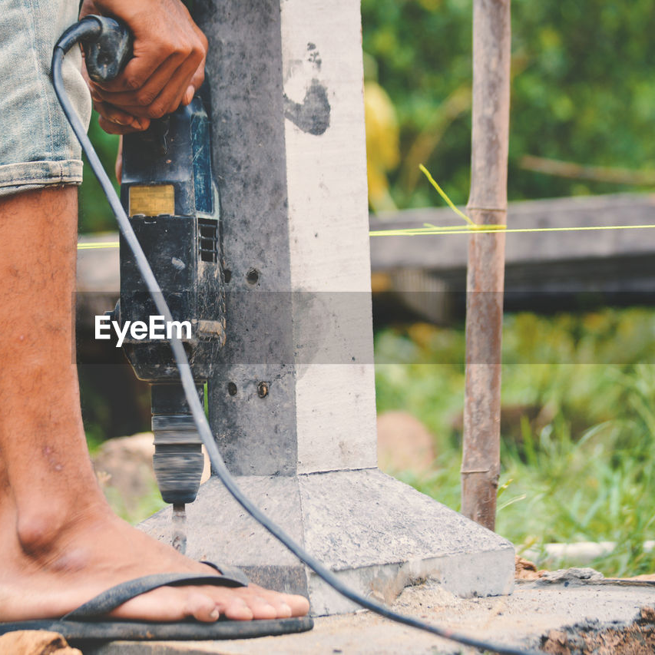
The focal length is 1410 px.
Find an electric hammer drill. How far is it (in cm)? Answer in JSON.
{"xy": [173, 259], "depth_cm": 115.9}
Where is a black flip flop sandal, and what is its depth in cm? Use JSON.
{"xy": [138, 630], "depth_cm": 101.0}
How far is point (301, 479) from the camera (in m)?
1.205
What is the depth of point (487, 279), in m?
1.370
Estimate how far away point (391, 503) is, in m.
1.216
